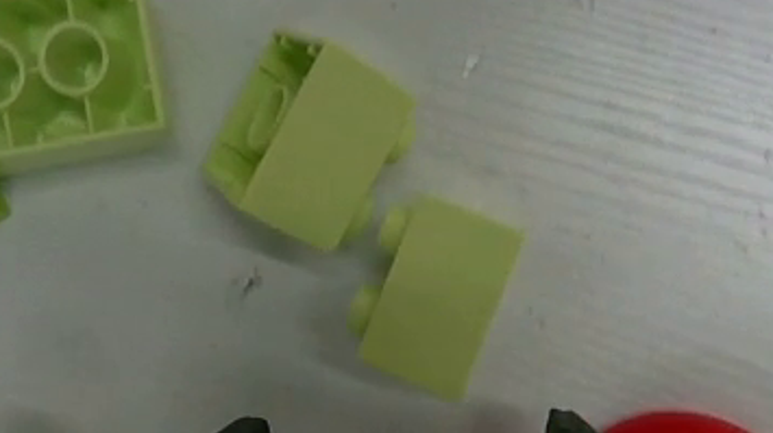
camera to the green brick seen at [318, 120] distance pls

Estimated at 14.1cm.

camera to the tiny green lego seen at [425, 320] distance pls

Estimated at 14.6cm.

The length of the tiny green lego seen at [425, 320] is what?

Estimated 3.0cm.

